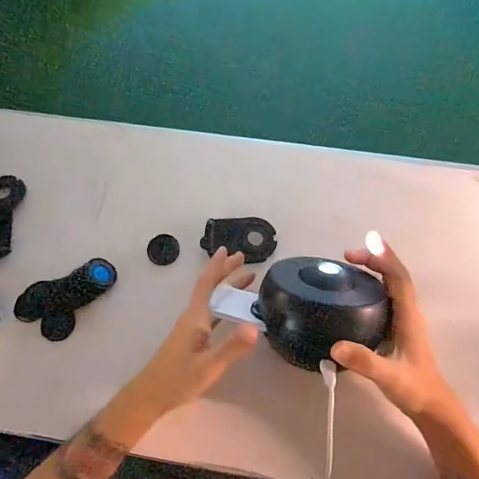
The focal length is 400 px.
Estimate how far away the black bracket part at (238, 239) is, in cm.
46.9
